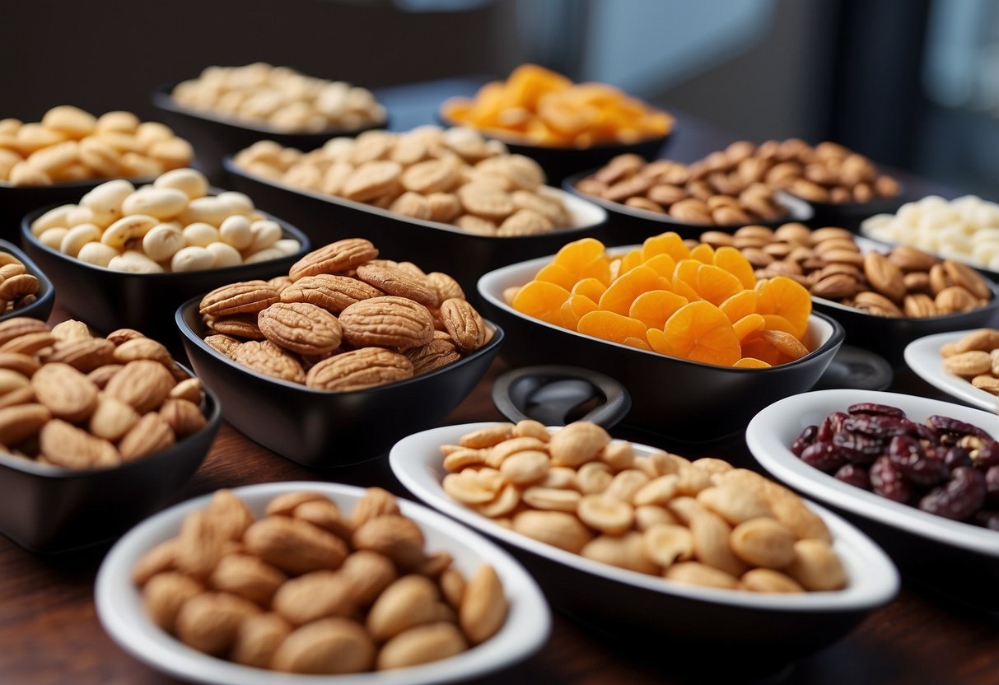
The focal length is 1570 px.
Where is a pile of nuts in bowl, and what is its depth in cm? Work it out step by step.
Position in the image: (644, 510)
Edges: (441, 449), (839, 561)
Span in the image = √((839 − 441)² + (561 − 449)²) = 413 px
Actual span ≈ 13.8 cm
Distance = focal length × actual span / span in the image = 1570 × 13.8 / 413 = 52.5 cm
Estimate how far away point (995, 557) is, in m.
0.515
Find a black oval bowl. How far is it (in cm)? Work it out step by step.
Position in the image: (411, 233)
Edges: (234, 184), (596, 233)
Span in the image = √((596 − 234)² + (233 − 184)²) = 365 px
Actual span ≈ 18.0 cm
Distance = focal length × actual span / span in the image = 1570 × 18.0 / 365 = 77.4 cm
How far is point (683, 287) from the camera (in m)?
0.656
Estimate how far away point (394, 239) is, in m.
0.774
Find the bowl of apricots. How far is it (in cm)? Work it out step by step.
Position in the image: (667, 328)
Edges: (478, 290), (829, 361)
Span in the image = √((829 − 478)² + (361 − 290)²) = 358 px
Actual span ≈ 14.8 cm
Distance = focal length × actual span / span in the image = 1570 × 14.8 / 358 = 64.9 cm
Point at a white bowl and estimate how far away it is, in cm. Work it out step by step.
Position in the image: (660, 594)
Edges: (393, 470), (852, 626)
Span in the image = √((852 − 393)² + (626 − 470)²) = 485 px
Actual span ≈ 15.3 cm
Distance = focal length × actual span / span in the image = 1570 × 15.3 / 485 = 49.5 cm
